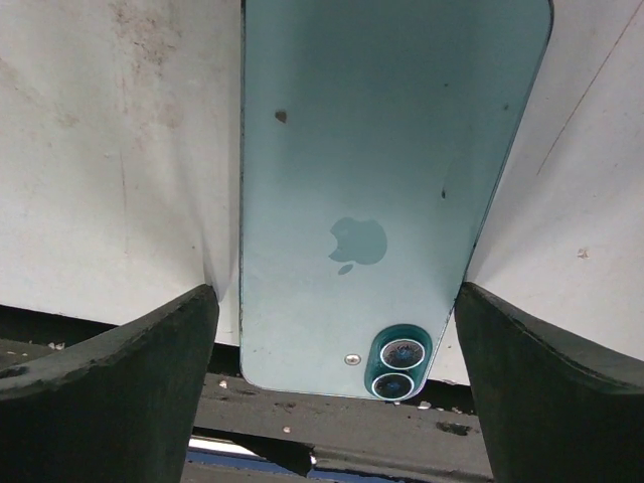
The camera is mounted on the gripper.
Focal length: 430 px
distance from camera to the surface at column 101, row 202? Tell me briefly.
0.134m or so.

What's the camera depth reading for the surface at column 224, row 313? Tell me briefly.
0.158m, roughly.

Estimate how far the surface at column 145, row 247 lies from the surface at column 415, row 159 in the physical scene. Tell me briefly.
Around 0.090m.

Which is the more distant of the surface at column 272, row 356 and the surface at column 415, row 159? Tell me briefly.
The surface at column 272, row 356 is deeper.

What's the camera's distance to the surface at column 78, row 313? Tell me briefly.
0.160m or so.

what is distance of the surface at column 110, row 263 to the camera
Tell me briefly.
Its depth is about 0.147m.

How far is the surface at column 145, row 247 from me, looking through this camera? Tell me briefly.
Close to 0.143m.

